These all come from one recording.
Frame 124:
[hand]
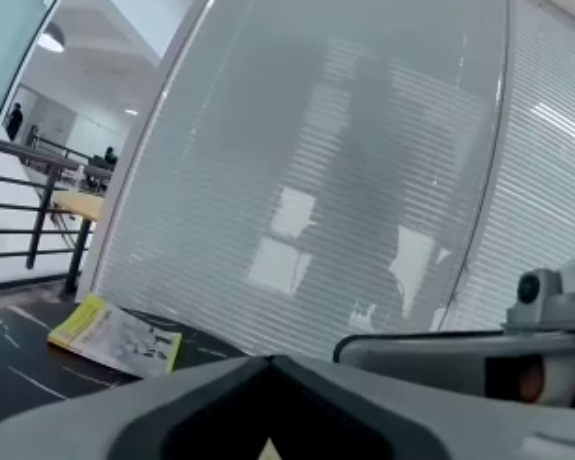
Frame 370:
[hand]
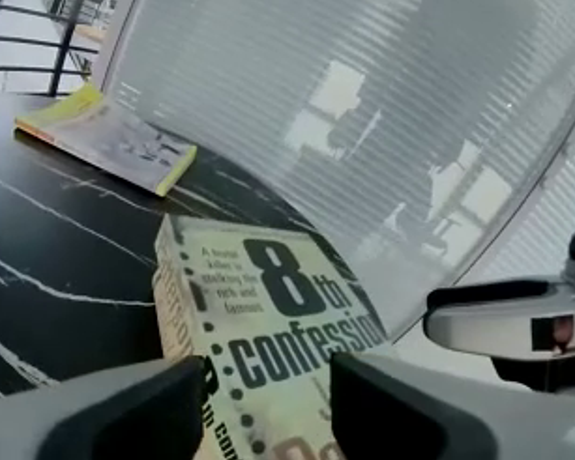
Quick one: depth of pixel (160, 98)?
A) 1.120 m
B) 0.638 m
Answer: B
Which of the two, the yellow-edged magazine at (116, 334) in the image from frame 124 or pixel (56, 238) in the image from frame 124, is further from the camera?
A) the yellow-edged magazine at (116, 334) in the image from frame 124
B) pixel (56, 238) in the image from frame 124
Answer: B
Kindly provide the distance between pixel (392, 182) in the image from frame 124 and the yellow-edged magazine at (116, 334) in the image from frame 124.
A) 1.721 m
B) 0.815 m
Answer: B
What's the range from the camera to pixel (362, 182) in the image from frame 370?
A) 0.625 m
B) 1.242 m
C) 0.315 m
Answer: A
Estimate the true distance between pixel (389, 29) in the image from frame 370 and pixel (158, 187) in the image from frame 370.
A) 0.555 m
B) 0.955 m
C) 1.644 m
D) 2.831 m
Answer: A
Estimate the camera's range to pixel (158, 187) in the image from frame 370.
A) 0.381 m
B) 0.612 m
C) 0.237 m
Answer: A
